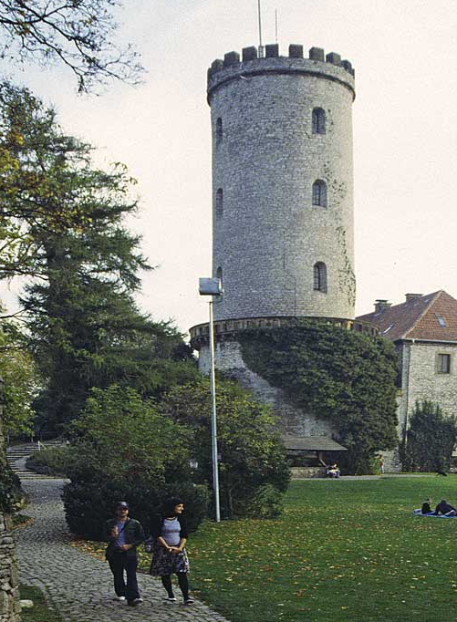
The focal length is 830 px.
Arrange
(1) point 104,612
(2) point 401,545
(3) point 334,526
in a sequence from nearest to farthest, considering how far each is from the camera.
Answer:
(1) point 104,612 < (2) point 401,545 < (3) point 334,526

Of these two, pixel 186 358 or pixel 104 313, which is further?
pixel 186 358

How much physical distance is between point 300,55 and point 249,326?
1664 centimetres

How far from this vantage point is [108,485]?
67.2 feet

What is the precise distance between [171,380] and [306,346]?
12.1 m

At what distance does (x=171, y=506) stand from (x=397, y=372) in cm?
4066

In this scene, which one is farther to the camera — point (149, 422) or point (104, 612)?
point (149, 422)

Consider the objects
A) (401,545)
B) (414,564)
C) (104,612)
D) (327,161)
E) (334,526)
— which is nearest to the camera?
(104,612)

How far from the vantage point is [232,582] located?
1390 cm

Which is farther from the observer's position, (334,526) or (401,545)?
(334,526)

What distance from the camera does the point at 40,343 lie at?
31954 millimetres

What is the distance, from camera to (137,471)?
21.5 meters

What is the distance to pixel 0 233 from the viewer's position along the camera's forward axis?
511 inches

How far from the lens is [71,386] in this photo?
36422 mm

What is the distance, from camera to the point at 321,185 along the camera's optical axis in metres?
49.3

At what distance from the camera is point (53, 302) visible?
34.1 meters

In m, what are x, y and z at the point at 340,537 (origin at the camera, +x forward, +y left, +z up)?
(19.57, -2.63, -5.31)

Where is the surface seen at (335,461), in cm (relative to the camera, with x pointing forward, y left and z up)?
(4568, -586, -822)

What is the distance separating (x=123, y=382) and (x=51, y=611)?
23.4 meters

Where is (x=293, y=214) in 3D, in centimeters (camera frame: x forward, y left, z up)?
(4837, -378, 563)

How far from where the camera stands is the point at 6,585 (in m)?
10.8

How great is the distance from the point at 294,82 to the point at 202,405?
27.6m

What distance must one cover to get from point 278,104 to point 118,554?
39925 millimetres
